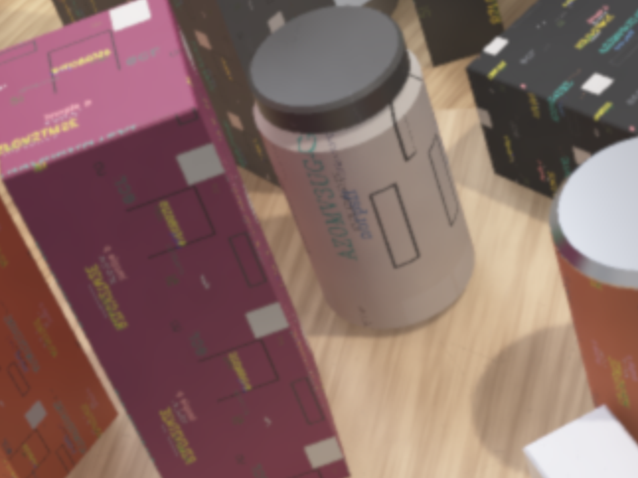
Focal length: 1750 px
Operator: Camera-to-box seen at [162, 259] range, in millimetres? Format: JSON
Robot: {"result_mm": 603}
Operator: Find the distance between the spot at pixel [494, 164] and the camera. Measure in millimetres. Format: JSON
Robot: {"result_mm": 794}
Operator: which one is more distant the spot at pixel [538, 230] or the spot at pixel [585, 243]
Format: JSON
Robot: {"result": "spot at pixel [538, 230]"}
Operator: By what amount is the spot at pixel [534, 79] deeper than the spot at pixel [220, 180], in millimetres? Format: JSON
Robot: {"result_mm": 152}
Operator: What distance separates the jar seen at [362, 164] from the camera, in millimetres? Format: JSON
Robot: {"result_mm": 678}
Operator: Report the depth value at the spot at pixel [423, 20]. Measure in millimetres. Format: JSON
Robot: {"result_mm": 845}
Operator: From the camera, how far is the spot at pixel [103, 401], in millimetres? Format: JSON
Robot: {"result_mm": 747}
Operator: The spot at pixel [423, 20] to the jar seen at [362, 164], how far, in millimetres? Format: JSON
Robot: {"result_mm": 187}
